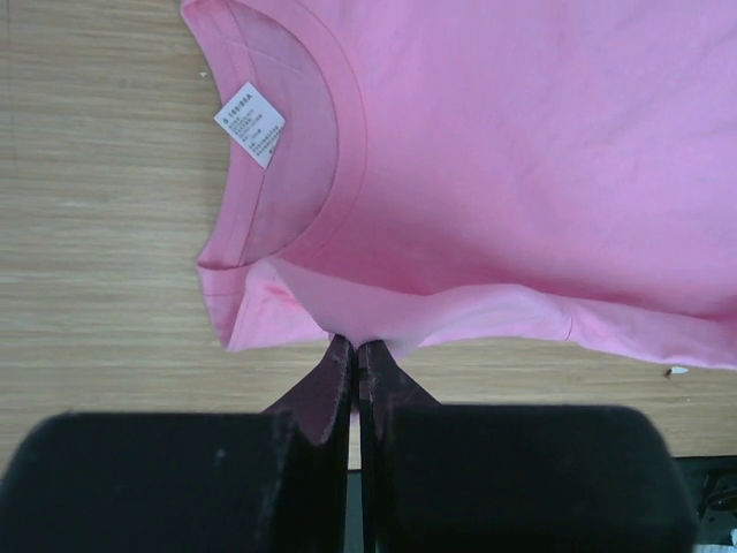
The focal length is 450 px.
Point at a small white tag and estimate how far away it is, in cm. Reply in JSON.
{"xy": [251, 121], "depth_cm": 27.6}
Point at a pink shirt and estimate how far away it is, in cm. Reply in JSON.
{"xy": [492, 167], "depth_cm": 30.7}
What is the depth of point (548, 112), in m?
0.299
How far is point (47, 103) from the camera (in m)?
0.262
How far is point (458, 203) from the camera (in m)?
0.313
